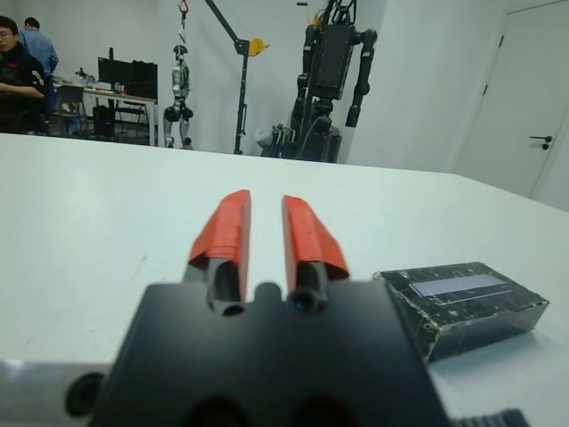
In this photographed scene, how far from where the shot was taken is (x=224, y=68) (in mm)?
2455

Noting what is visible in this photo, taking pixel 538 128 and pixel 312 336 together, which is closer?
pixel 312 336

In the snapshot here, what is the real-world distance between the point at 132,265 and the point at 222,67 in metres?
2.71

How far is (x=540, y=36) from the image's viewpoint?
1957mm

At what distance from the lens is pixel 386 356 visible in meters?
0.05

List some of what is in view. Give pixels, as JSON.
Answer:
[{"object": "lid", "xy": [453, 286]}]

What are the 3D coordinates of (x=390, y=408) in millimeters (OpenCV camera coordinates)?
(19, 29, 42)

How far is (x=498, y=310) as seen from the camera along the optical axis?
173 mm

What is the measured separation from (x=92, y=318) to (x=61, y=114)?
12.918 feet

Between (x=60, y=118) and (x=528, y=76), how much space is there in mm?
4616

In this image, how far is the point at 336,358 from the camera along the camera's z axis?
49 millimetres

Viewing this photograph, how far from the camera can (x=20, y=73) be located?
1979 mm

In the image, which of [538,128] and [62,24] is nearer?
[538,128]

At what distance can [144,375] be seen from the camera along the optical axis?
1.80 inches

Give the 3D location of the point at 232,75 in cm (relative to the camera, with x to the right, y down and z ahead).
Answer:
(-33.5, -138.3, 247.5)

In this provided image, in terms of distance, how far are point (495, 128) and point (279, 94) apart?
1.98 m

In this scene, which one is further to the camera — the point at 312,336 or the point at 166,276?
the point at 166,276

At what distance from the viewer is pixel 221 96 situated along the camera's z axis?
8.321ft
